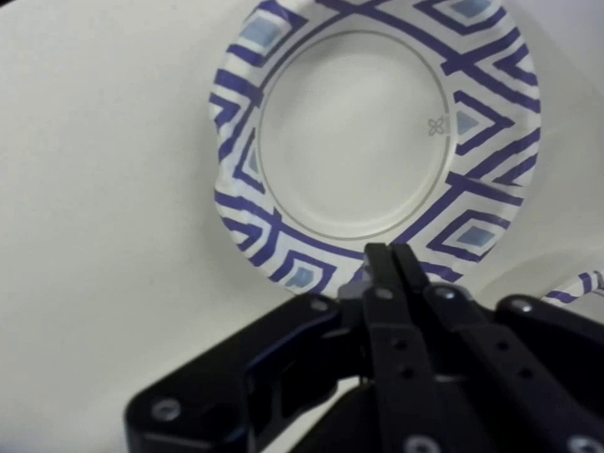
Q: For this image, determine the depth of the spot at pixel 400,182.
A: 23.8 cm.
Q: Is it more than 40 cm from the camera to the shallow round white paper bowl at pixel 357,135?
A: No.
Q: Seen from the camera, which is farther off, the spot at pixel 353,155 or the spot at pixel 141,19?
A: The spot at pixel 353,155.
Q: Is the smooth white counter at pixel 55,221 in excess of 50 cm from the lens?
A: No.
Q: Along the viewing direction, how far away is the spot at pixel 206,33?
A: 19.9 cm.
